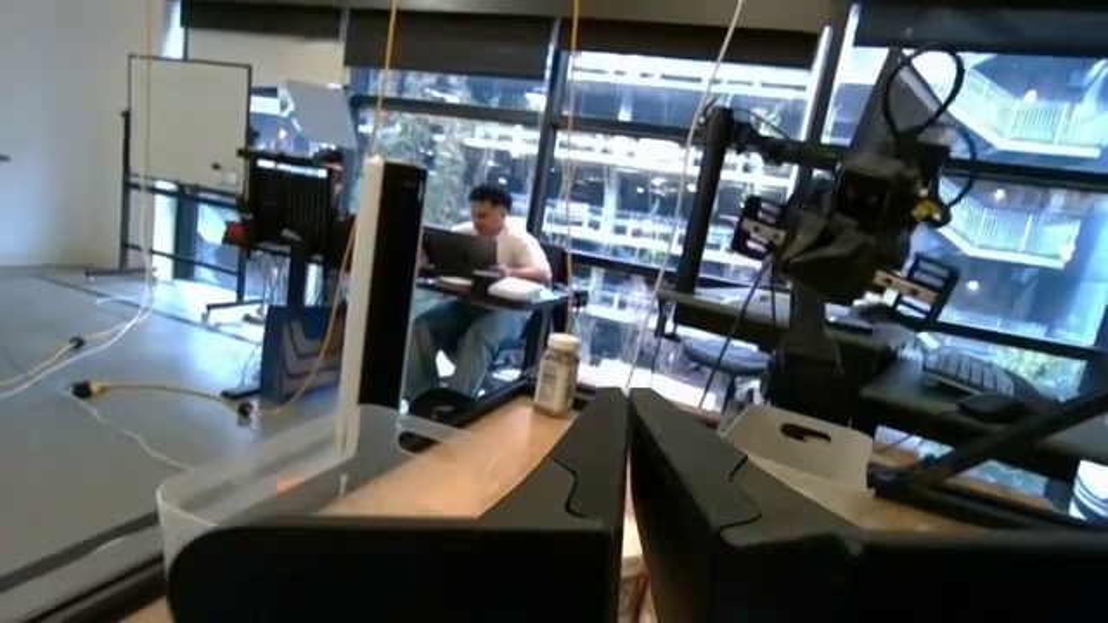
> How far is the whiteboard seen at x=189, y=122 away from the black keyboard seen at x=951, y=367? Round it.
409 cm
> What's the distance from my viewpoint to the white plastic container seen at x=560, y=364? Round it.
76 cm
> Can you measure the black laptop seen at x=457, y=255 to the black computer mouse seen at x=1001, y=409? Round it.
211 cm
